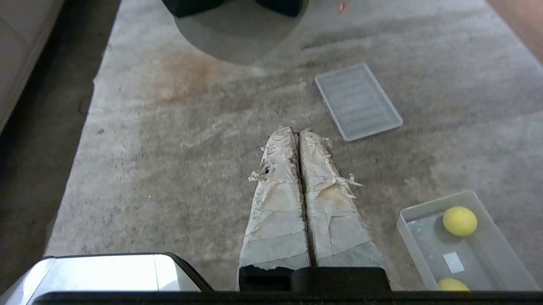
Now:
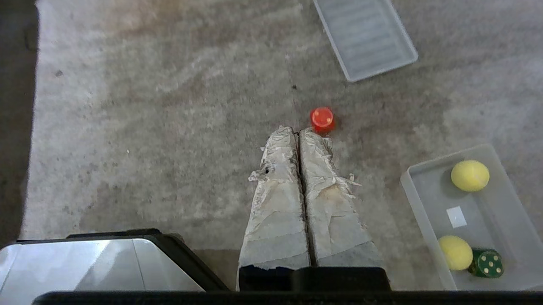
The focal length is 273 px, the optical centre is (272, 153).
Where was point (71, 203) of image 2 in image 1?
[90, 243]
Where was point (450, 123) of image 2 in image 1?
[437, 176]
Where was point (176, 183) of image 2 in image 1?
[190, 226]
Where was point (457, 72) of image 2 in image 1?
[438, 134]
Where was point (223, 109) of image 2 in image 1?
[237, 163]
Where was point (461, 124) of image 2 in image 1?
[447, 177]
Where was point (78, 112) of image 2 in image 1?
[111, 162]
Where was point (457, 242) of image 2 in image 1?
[455, 285]
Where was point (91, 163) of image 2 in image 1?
[115, 206]
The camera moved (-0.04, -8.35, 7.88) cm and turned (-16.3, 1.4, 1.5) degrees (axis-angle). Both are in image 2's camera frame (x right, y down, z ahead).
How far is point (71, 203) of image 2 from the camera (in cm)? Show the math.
Same point in image 1: (90, 243)
Lens distortion: small
With the camera's turn undone = (90, 243) rotated by (16.3, -1.4, -1.5) degrees = (91, 168)
Disparity in y = 168 - 203 = -35 px
Pixels from centre = 168 - 153 = 15 px
Depth = (focal length · move down - pixels from centre · move ahead) / disparity = (273 · (-8.35) - 15 · 7.88) / (-35) = (-2279.55 - 118.2) / (-35) = -2397.75 / (-35) = 68.5 cm
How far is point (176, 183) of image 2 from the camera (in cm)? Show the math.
Same point in image 1: (190, 226)
Lens distortion: small
With the camera's turn undone = (190, 226) rotated by (16.3, -1.4, -1.5) degrees = (187, 149)
Disparity in y = 149 - 183 = -34 px
Pixels from centre = 149 - 153 = -4 px
Depth = (focal length · move down - pixels from centre · move ahead) / disparity = (273 · (-8.35) - (-4) · 7.88) / (-34) = (-2279.55 - (-31.52)) / (-34) = -2248.03 / (-34) = 66.1 cm
